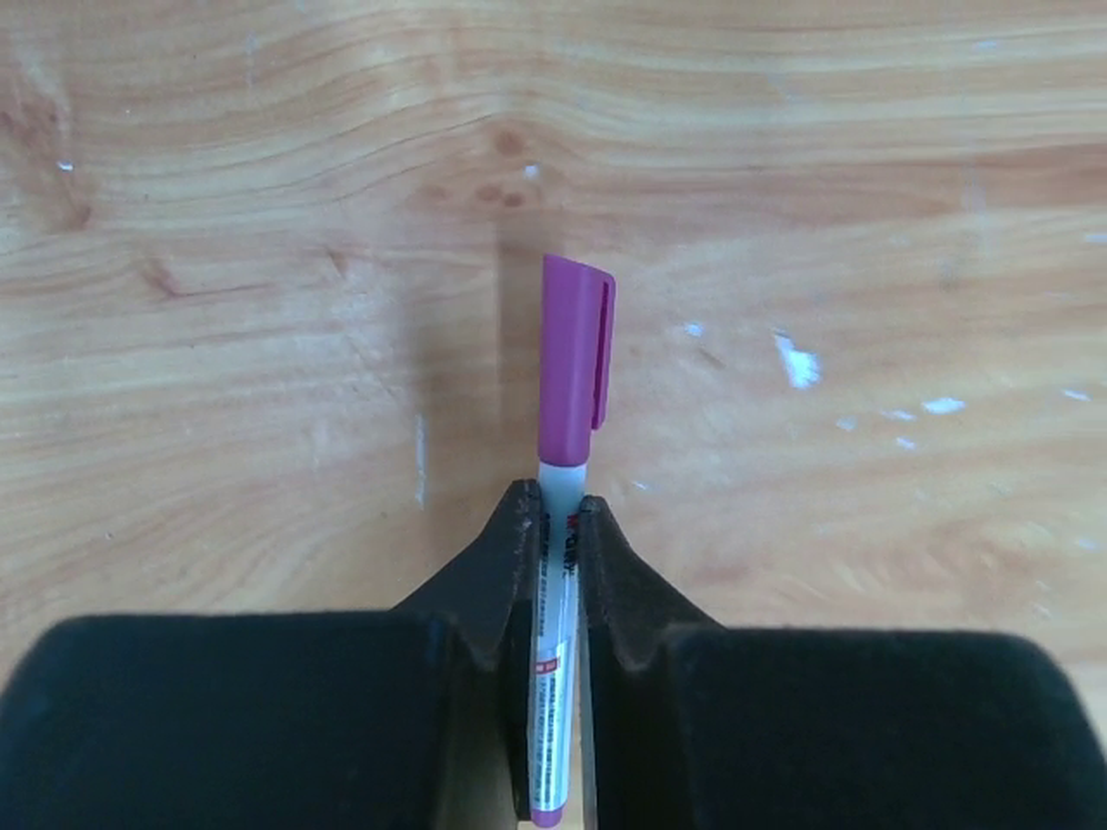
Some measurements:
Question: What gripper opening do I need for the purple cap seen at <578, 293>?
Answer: 1.4 centimetres.

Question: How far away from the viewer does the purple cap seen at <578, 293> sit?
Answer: 12.5 centimetres.

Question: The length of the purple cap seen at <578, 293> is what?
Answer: 4.0 centimetres.

